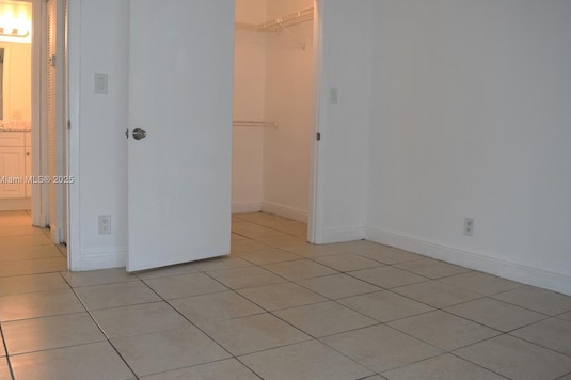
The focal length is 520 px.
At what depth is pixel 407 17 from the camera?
3.90m

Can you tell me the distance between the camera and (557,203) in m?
2.97

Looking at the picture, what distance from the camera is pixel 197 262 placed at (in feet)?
11.3

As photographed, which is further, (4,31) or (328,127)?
(4,31)

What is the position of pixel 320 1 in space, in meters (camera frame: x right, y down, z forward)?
(0.27, -1.43, 3.96)

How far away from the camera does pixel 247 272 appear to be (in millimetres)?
3230

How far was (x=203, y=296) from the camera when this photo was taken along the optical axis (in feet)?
9.01

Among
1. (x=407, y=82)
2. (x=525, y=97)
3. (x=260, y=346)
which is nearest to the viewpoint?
(x=260, y=346)

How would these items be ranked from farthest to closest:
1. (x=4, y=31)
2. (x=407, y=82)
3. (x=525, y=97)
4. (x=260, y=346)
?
(x=4, y=31), (x=407, y=82), (x=525, y=97), (x=260, y=346)

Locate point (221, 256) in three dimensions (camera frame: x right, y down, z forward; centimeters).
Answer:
(-44, 45, 357)

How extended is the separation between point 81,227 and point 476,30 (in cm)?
278

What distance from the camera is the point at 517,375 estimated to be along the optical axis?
6.37 feet

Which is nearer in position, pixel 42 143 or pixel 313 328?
pixel 313 328

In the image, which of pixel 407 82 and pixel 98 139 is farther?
pixel 407 82

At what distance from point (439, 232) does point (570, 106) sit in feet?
4.01

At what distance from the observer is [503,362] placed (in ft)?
6.72

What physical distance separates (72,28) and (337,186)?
7.26 ft

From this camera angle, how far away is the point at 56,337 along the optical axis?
2124 mm

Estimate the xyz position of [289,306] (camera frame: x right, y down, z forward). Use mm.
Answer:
(21, 581, 2615)

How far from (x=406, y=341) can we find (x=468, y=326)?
1.28 feet

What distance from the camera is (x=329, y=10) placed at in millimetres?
3984

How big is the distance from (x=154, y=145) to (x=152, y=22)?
72 centimetres

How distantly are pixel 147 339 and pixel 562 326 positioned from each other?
6.20 feet
